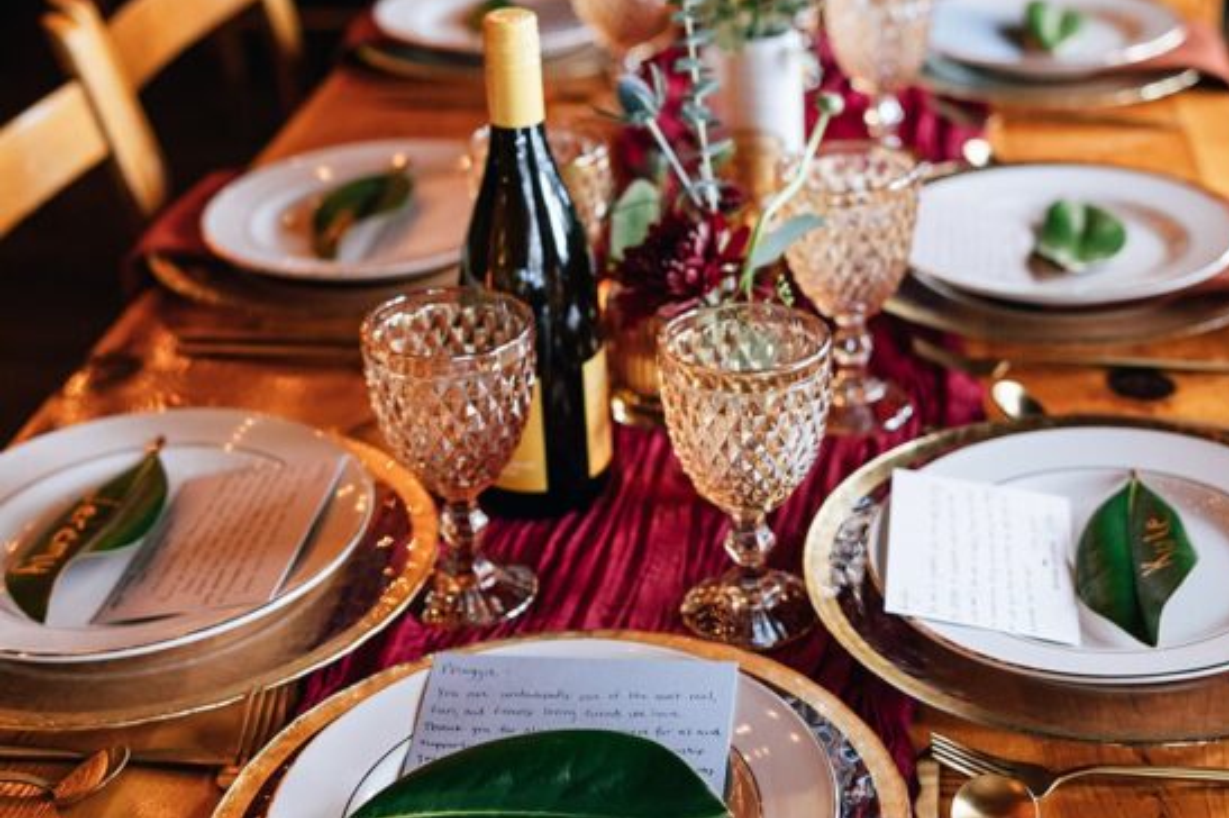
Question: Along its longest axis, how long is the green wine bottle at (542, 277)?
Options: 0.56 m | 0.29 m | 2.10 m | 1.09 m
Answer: 0.29 m

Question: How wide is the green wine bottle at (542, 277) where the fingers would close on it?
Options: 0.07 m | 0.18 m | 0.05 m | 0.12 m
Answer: 0.07 m

